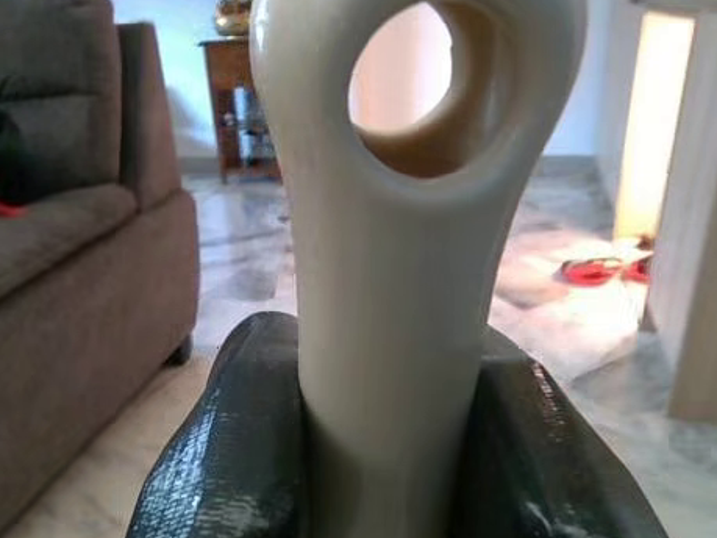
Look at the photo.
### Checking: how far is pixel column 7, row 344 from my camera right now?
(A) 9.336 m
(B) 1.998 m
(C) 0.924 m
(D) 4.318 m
C

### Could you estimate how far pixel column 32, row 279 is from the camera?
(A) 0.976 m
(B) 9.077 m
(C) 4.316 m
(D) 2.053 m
A

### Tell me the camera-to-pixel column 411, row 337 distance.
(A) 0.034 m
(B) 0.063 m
B

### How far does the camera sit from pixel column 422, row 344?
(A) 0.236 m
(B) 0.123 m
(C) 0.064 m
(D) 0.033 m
C

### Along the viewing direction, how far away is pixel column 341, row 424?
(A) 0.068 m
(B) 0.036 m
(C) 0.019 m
A

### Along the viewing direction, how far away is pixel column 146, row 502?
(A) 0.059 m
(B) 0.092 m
A

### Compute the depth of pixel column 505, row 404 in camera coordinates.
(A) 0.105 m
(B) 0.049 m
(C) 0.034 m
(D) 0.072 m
D

